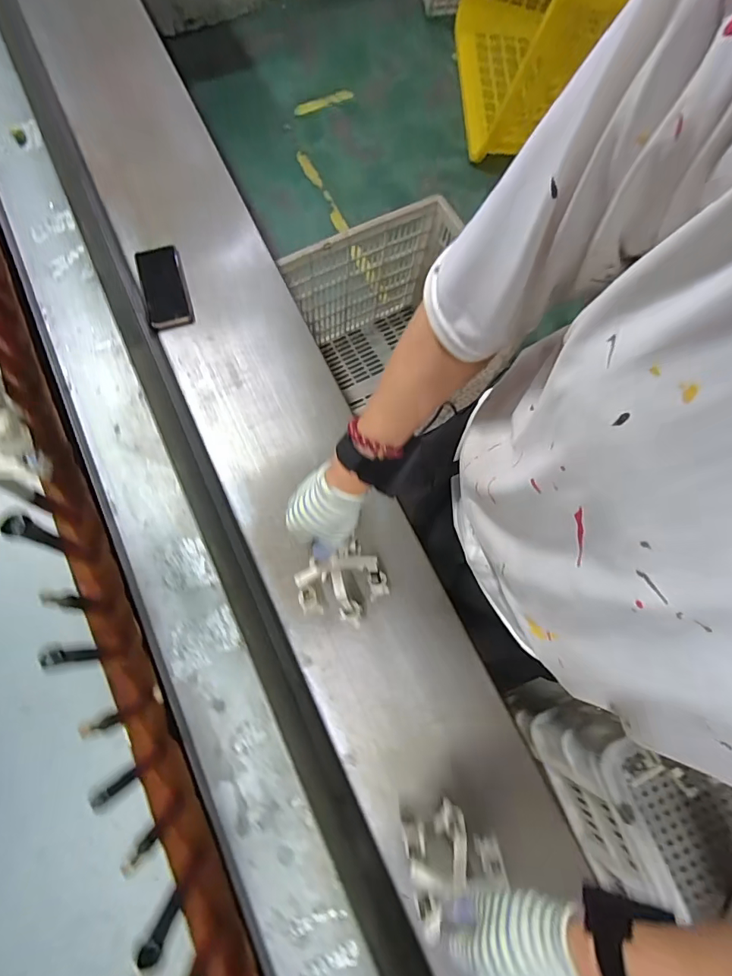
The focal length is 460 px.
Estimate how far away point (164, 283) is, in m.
0.835
